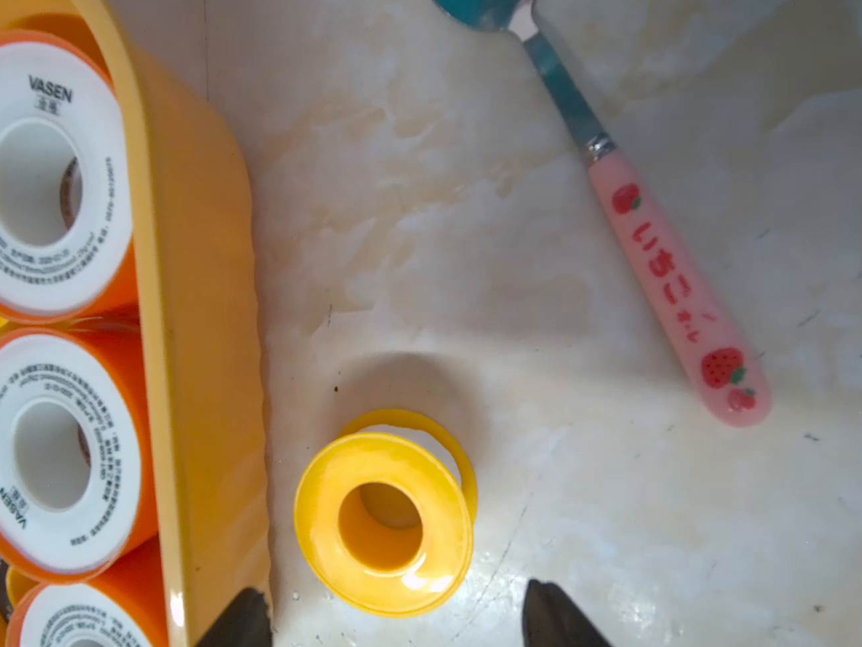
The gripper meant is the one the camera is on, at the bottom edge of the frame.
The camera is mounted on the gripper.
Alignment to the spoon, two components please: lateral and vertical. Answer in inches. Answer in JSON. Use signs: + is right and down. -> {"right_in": 1.0, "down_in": -4.6}
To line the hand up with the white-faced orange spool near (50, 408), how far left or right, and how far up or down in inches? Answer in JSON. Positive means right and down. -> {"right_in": -4.3, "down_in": -0.5}
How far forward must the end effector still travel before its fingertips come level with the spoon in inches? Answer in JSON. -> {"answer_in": 4.1}
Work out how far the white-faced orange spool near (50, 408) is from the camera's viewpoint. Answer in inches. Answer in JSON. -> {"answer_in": 5.5}
